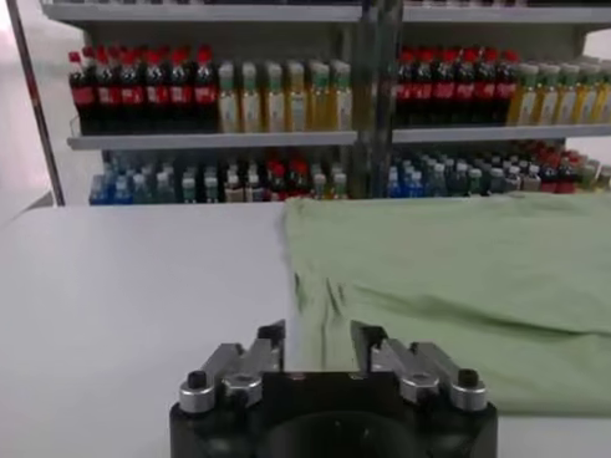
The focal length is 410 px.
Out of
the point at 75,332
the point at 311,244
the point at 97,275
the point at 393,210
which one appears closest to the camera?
the point at 75,332

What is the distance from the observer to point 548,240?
461 millimetres

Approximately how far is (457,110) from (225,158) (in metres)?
0.824

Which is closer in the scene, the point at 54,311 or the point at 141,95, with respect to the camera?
the point at 54,311

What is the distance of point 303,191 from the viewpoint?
1.369 m

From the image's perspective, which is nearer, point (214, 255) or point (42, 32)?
point (214, 255)

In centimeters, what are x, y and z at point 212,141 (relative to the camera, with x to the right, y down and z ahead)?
(-28.5, -26.6, 124.4)

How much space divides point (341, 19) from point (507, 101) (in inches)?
24.18

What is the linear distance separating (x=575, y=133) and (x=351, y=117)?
2.517 ft

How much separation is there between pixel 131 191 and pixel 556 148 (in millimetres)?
1644

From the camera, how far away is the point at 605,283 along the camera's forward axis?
0.382 m

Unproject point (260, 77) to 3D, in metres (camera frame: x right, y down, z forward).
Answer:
(-0.140, -0.466, 1.272)

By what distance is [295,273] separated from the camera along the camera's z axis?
38.0 centimetres

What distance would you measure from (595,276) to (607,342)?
0.110m

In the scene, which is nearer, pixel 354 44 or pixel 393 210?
pixel 393 210

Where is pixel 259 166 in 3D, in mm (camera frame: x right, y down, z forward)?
(-165, -223, 1466)

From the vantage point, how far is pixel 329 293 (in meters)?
0.357

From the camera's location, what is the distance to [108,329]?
30.7cm

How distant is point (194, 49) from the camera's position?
143.9cm

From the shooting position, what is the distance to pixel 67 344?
0.290 meters

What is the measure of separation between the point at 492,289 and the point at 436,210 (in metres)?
0.175

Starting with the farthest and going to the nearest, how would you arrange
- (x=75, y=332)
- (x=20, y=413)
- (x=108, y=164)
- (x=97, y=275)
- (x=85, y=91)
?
(x=108, y=164)
(x=85, y=91)
(x=97, y=275)
(x=75, y=332)
(x=20, y=413)

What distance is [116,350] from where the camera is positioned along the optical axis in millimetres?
287
